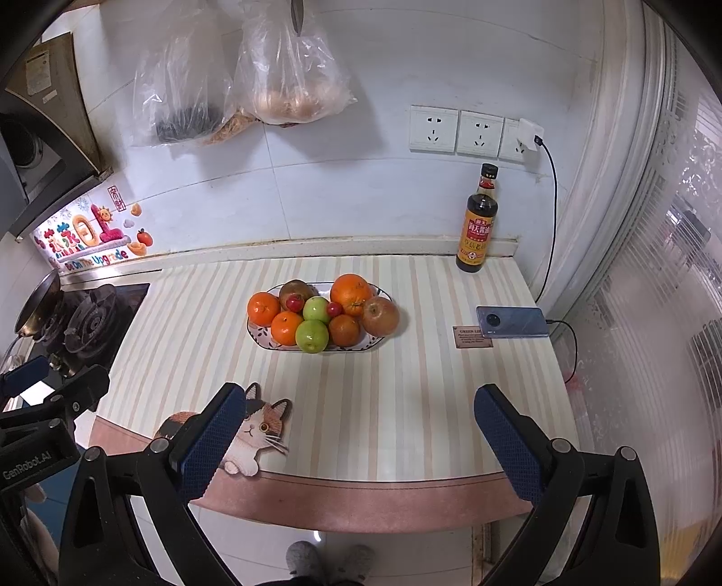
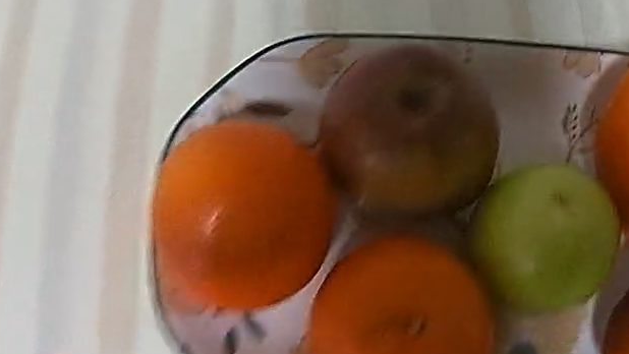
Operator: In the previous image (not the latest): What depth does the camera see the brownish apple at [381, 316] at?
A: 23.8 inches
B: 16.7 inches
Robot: B
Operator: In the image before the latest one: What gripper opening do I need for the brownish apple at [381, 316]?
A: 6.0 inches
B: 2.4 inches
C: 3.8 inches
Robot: B
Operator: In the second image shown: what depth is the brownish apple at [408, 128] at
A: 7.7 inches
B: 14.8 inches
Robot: A
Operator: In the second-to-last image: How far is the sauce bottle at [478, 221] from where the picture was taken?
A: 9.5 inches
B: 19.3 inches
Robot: B
